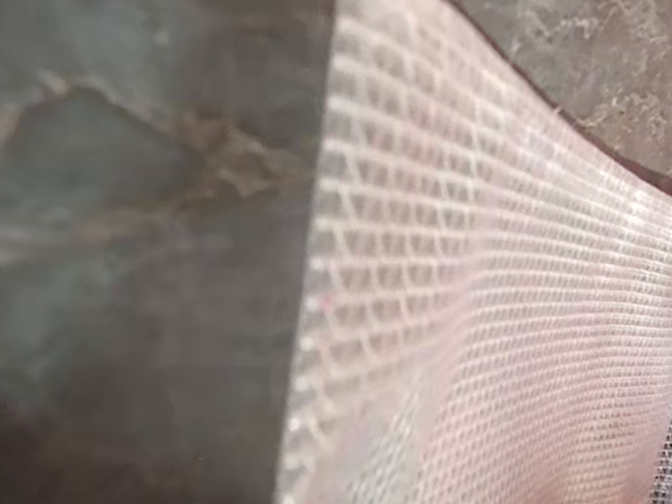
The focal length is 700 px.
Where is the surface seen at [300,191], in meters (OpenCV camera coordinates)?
(-0.003, -0.006, 0.069)

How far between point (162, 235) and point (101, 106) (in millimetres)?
11

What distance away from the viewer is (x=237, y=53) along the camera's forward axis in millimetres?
58

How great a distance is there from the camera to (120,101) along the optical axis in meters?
0.051

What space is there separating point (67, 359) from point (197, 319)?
0.012 meters

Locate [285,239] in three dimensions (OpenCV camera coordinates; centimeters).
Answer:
(-0.5, -0.1, 7.0)

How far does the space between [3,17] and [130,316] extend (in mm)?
23

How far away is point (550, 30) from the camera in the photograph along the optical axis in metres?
0.105

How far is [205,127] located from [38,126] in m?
0.014

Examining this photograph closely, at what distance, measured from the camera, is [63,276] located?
5.1 centimetres

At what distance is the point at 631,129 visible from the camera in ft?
0.501

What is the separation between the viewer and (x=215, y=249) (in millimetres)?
62

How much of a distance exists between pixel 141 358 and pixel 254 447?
0.020m

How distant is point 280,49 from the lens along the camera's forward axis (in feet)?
0.203

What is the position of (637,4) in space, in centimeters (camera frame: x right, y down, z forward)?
(6.0, -4.7, 13.5)

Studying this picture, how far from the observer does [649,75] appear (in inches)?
6.04

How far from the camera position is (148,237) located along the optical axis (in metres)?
0.056
